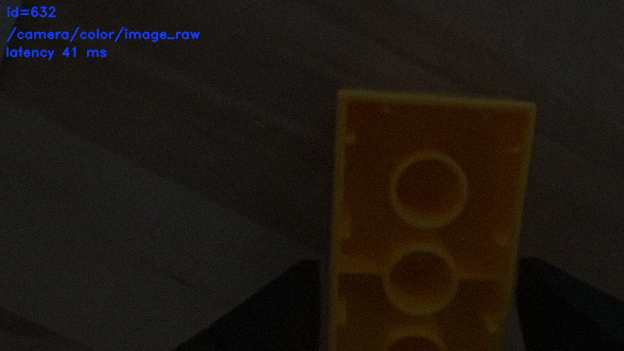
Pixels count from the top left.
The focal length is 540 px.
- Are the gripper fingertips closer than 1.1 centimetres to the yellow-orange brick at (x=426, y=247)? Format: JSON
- {"result": false}
